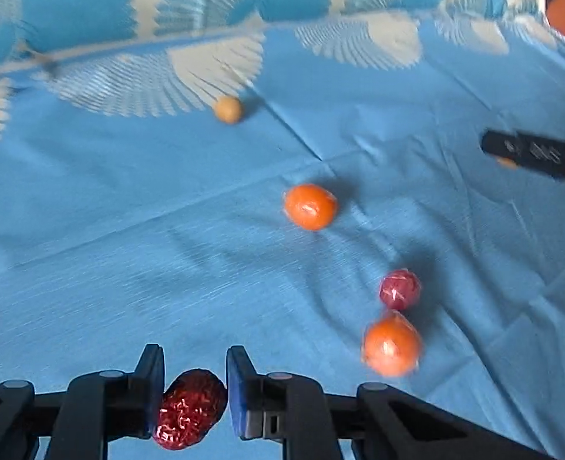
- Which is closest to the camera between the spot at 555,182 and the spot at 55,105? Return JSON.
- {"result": "spot at 55,105"}
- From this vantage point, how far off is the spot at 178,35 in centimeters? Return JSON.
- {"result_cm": 47.7}
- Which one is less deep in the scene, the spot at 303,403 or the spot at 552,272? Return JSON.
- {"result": "spot at 303,403"}
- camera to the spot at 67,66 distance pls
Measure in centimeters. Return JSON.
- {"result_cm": 40.7}
